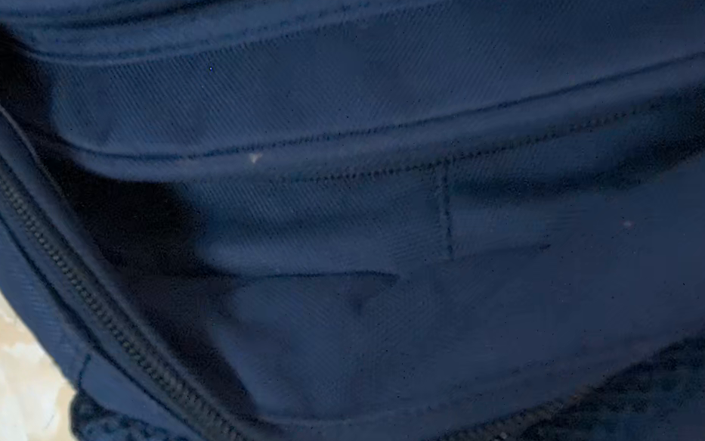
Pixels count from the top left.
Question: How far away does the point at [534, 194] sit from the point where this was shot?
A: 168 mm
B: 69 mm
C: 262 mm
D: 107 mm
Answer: D

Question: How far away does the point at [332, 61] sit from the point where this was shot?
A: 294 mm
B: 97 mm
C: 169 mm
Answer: B

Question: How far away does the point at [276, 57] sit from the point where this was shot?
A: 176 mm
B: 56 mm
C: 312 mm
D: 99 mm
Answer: D

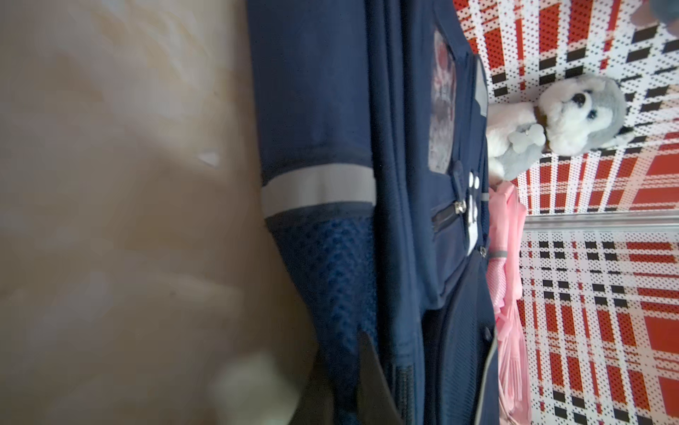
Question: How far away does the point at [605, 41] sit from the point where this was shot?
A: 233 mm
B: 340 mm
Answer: B

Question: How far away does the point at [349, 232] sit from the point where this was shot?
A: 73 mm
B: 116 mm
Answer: A

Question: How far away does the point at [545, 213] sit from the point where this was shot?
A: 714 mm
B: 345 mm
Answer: A

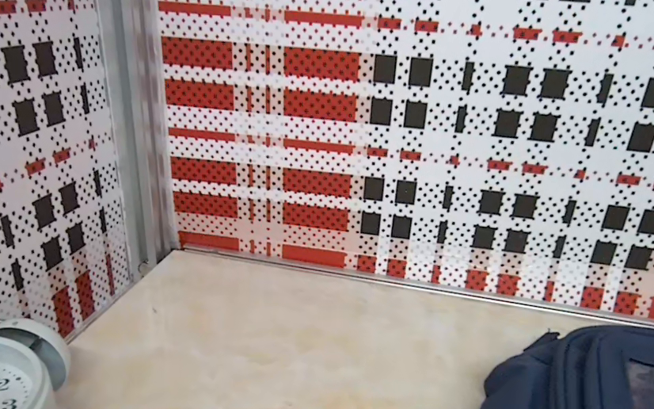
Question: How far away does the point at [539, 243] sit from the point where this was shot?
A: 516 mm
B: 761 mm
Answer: A

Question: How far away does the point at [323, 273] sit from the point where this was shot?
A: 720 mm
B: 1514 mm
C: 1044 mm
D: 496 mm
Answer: D

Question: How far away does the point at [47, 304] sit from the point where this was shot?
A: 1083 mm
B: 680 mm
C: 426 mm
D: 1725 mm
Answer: C

